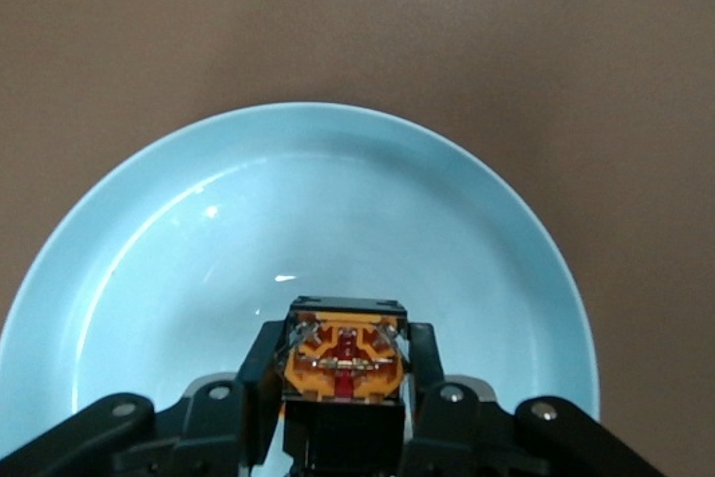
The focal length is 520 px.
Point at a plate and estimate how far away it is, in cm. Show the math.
Pixel: (263, 207)
Endpoints: (19, 291), (557, 251)
Size in the image = √((557 − 19)² + (291 − 251)²) = 539 px
Physical size ≈ 17.1 cm
Depth = focal length × physical size ÷ size in the image = 520 × 17.1 ÷ 539 = 16.5 cm
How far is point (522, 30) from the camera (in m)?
0.20
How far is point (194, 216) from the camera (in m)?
0.18
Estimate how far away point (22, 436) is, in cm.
15.8
